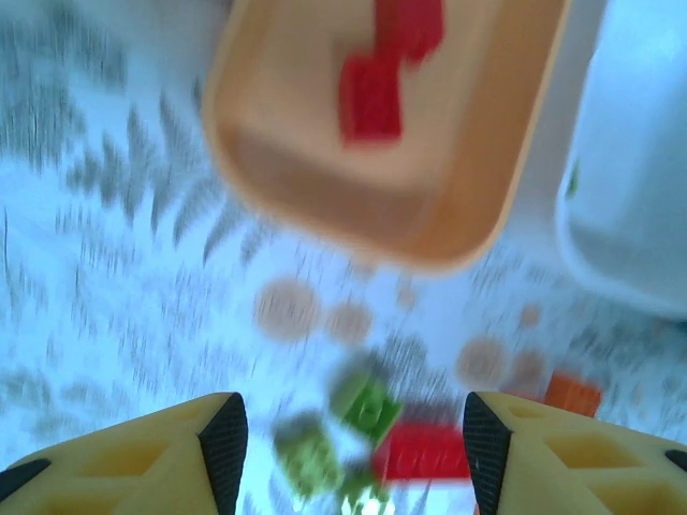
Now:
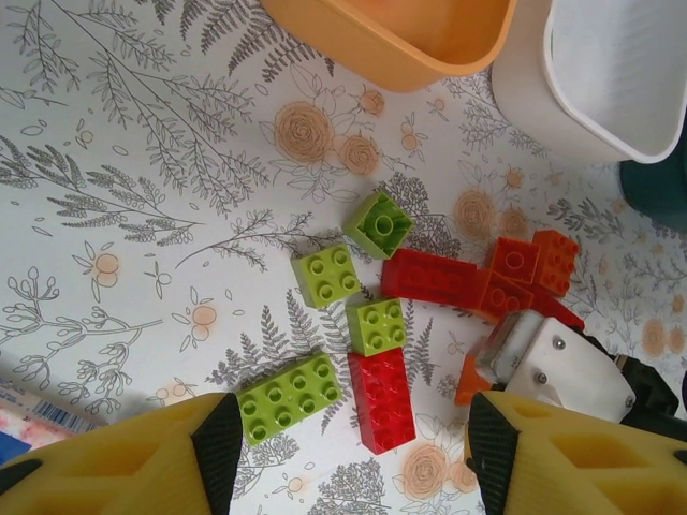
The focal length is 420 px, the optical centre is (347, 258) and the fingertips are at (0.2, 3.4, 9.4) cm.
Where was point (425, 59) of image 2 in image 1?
[413, 260]
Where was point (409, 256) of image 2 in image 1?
[401, 436]
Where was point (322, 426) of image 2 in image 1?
out of view
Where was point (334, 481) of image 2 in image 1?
out of view
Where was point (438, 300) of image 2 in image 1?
[433, 479]
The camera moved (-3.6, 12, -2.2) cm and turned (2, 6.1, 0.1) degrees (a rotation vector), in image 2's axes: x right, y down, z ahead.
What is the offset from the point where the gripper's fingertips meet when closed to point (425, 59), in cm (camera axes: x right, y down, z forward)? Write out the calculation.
In image 1: (413, 260)
Lens distortion: small
With the camera's turn undone = (413, 260) rotated by (-2, -6.1, -0.1) degrees = (368, 275)
Shift in y = 275 − 59 = 216 px
Pixels from centre = 275 − 258 = 17 px
Depth = (focal length × move down − pixels from centre × move ahead) ÷ shift = (420 × 12 − 17 × (-2.2)) ÷ 216 = (5040 − (-37.4)) ÷ 216 = 5077.4 ÷ 216 = 23.5 cm
Right of the camera = (x − centre x) × depth ÷ focal length = (425 − 347) × 23.5 ÷ 420 = 4.4 cm
Down from the camera = (y − centre y) × depth ÷ focal length = (59 − 258) × 23.5 ÷ 420 = -11.1 cm
From the fingertips = (right, down, depth) − fingertips = (4.4, -11.1, 23.5) − (0.2, 3.4, 9.4) = (4.2, -14.5, 14.1) cm
Between the fingers? no
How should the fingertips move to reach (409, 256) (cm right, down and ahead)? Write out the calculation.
In image 1: (401, 436)
Lens distortion: small
With the camera's turn undone = (401, 436) rotated by (-2, -6.1, -0.1) degrees = (357, 452)
Shift in y = 452 − 256 = 196 px
Pixels from centre = 452 − 258 = 194 px
Depth = (focal length × move down − pixels from centre × move ahead) ÷ shift = (420 × 12 − 194 × (-2.2)) ÷ 196 = (5040 − (-426.8)) ÷ 196 = 5466.8 ÷ 196 = 27.9 cm
Right of the camera = (x − centre x) × depth ÷ focal length = (409 − 347) × 27.9 ÷ 420 = 4.1 cm
Down from the camera = (y − centre y) × depth ÷ focal length = (256 − 258) × 27.9 ÷ 420 = -0.1 cm
From the fingertips = (right, down, depth) − fingertips = (4.1, -0.1, 27.9) − (0.2, 3.4, 9.4) = (3.9, -3.5, 18.5) cm
Between the fingers? no
